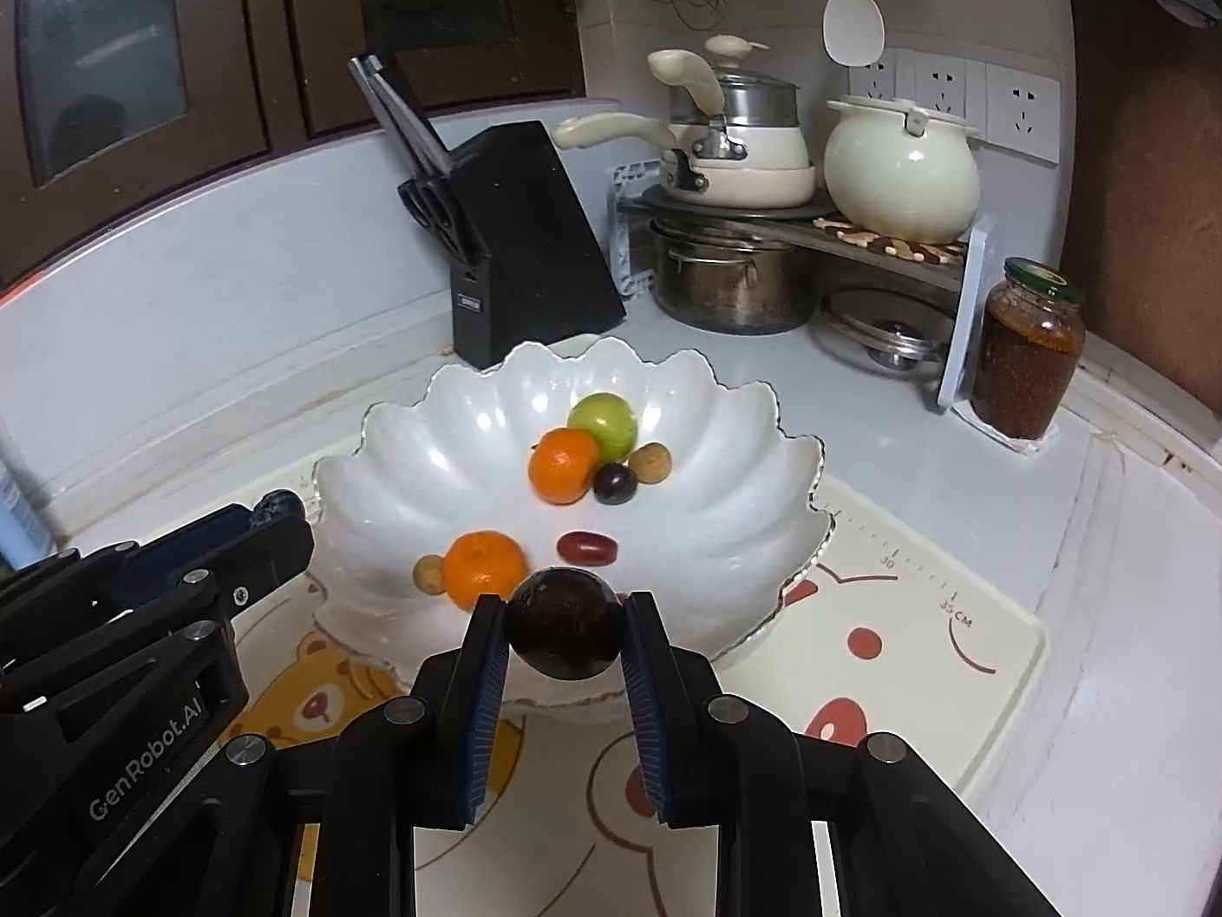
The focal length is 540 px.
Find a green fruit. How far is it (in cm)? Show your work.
Position in the image: (600, 414)
Opposite edges: (582, 399), (632, 448)
Span in pixels = sqrt((632 - 582)^2 + (448 - 399)^2) = 70 px
Real span: about 4.6 cm
Depth = focal length * real span / span in pixels = 540 * 4.6 / 70 = 35.5 cm
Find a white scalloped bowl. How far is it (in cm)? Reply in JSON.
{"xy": [721, 539], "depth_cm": 29.9}
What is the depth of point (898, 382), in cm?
44.3
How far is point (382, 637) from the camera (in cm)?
23.9
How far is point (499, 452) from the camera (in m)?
0.382
